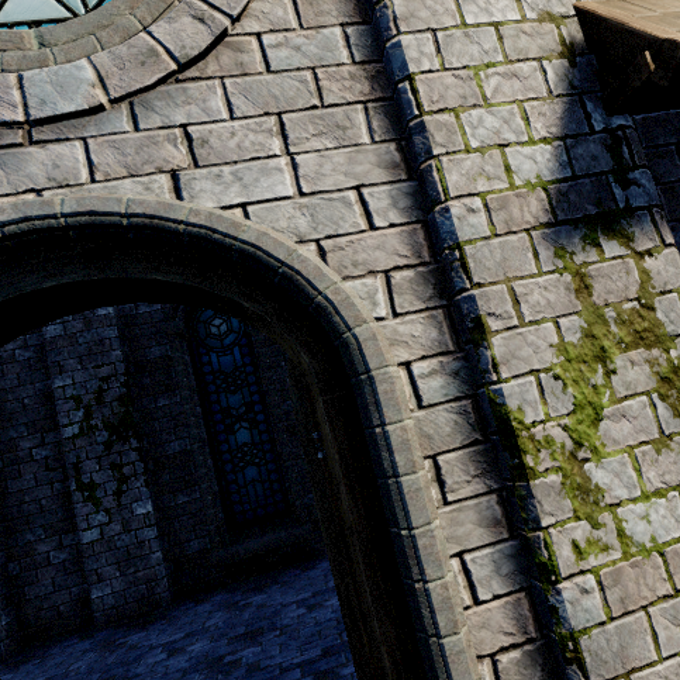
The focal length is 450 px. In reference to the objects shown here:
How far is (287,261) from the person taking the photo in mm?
1656

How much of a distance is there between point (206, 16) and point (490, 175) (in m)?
1.32

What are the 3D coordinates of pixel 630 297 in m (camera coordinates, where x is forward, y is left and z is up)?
(1.82, -1.19, 0.17)

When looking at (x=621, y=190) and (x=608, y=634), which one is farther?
(x=621, y=190)

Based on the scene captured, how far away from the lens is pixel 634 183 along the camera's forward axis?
1.94m

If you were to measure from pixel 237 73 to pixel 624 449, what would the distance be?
2159 mm

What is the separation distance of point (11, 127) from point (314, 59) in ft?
3.96

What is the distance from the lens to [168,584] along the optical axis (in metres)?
6.25

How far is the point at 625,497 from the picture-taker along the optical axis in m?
1.64

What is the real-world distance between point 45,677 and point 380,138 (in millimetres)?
6390

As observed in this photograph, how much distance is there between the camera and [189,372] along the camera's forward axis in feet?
23.2

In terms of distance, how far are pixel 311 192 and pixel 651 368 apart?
154cm

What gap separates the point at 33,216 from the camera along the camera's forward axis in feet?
5.20

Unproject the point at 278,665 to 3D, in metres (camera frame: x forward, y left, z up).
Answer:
(3.78, 0.54, -2.86)

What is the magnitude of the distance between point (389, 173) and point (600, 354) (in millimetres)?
1127

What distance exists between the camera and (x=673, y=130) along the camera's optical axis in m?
2.29

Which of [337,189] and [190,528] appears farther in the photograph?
[190,528]

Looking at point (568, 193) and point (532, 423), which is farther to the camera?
point (568, 193)

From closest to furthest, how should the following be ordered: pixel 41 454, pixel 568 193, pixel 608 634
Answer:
pixel 608 634, pixel 568 193, pixel 41 454

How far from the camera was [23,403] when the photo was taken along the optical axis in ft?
22.1

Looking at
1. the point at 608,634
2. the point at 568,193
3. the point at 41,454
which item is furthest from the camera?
the point at 41,454

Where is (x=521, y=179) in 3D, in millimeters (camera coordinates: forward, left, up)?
(1877, -750, 651)

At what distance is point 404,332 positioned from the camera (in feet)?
5.88
